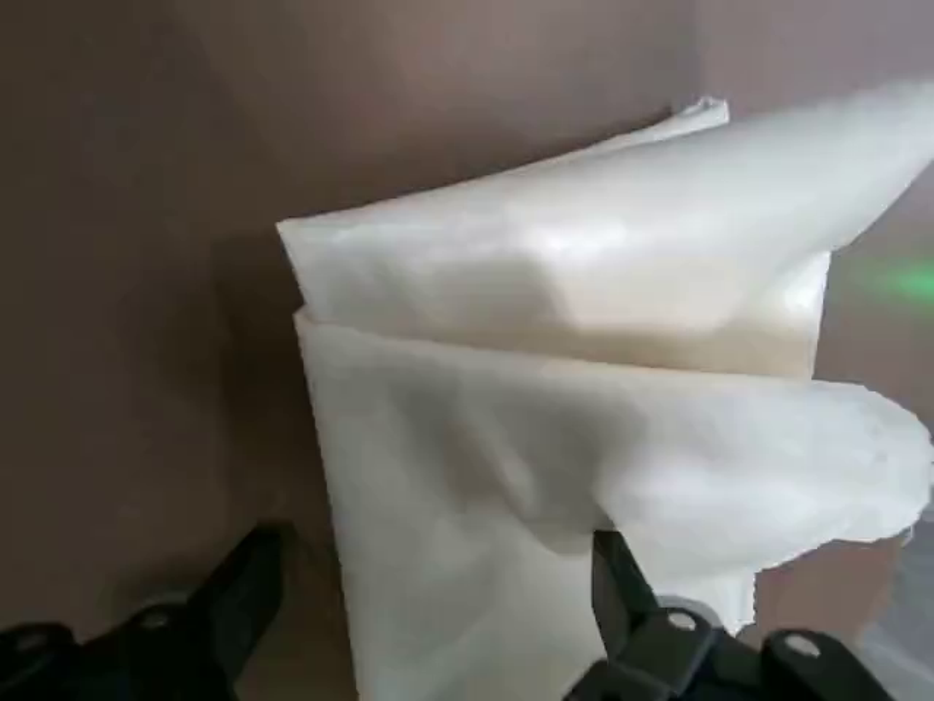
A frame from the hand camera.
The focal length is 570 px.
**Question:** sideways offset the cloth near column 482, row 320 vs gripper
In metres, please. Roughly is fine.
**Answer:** Probably 0.01 m to the right.

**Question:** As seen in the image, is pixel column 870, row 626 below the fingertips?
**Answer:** Yes.

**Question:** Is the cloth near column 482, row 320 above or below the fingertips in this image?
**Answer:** In the image, the cloth near column 482, row 320 is above the fingertips.

